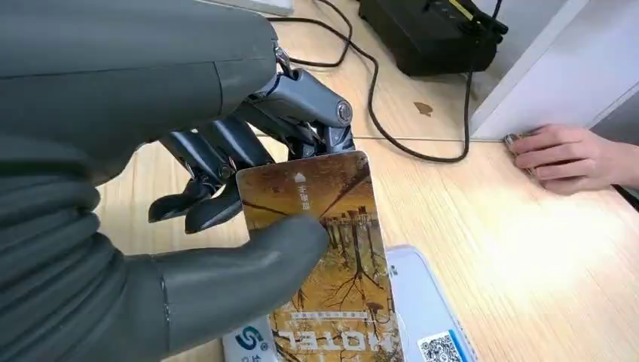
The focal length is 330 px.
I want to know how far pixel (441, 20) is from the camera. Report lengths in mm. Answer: That's 482 millimeters.
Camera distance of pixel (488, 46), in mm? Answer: Roughly 475 millimeters.
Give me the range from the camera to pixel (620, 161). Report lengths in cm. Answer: 36.9 centimeters or so.
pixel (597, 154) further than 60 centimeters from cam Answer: no
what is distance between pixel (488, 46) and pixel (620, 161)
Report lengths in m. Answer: Approximately 0.225 meters.
